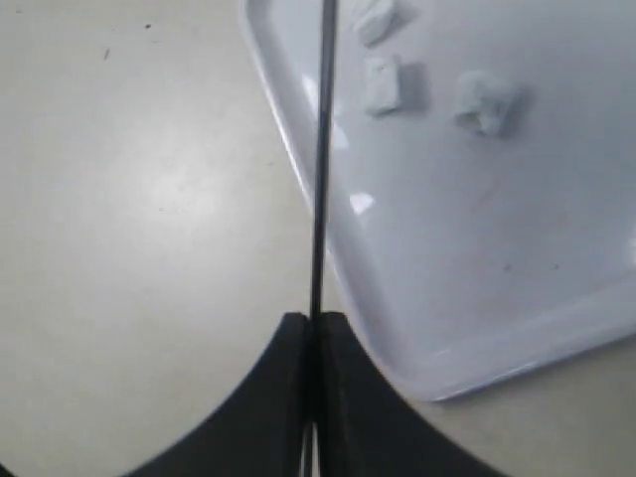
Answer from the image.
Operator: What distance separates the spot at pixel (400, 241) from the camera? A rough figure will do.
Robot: Somewhere near 9 in.
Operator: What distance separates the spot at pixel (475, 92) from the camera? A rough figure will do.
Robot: Somewhere near 9 in.
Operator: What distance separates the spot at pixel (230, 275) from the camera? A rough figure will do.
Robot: Somewhere near 11 in.
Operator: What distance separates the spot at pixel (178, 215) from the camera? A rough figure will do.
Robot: Somewhere near 12 in.
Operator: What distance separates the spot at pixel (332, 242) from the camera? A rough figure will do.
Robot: Somewhere near 10 in.
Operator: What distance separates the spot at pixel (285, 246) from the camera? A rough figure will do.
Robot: Somewhere near 10 in.
